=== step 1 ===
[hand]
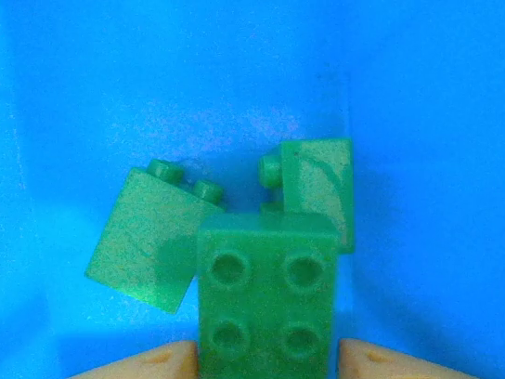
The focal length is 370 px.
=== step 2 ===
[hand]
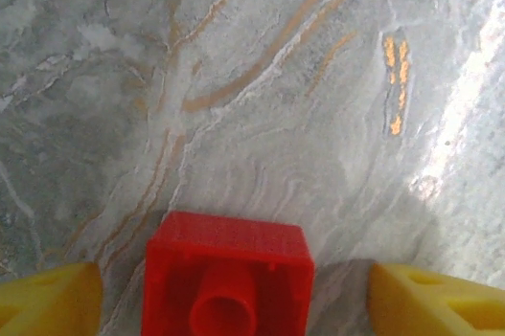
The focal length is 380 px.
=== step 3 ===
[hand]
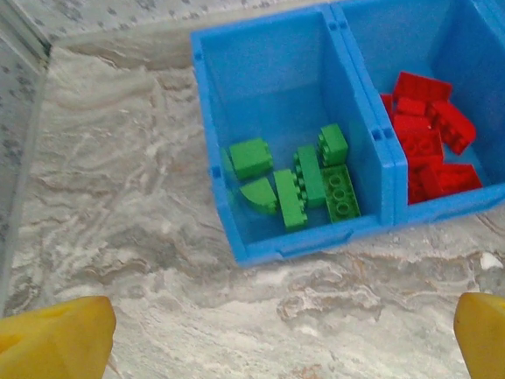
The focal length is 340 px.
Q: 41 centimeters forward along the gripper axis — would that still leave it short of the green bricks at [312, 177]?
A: No
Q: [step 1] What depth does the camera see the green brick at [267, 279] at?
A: 8 centimeters
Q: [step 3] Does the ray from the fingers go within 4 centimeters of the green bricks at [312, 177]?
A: No
